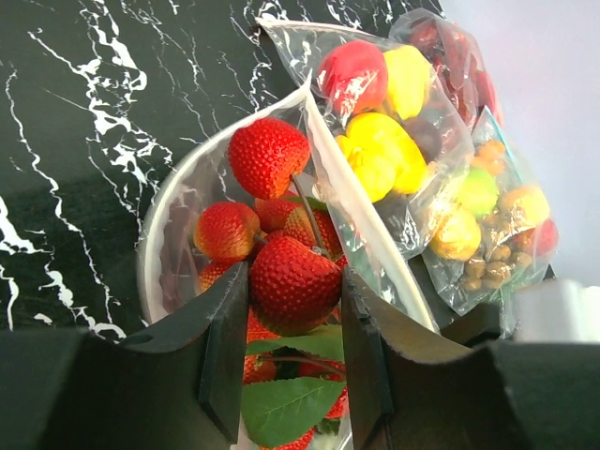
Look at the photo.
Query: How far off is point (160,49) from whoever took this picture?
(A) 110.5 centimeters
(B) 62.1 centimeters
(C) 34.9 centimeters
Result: C
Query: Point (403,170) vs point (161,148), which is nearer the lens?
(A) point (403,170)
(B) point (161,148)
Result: B
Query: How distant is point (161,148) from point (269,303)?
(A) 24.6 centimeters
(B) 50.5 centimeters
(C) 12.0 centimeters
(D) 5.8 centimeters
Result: A
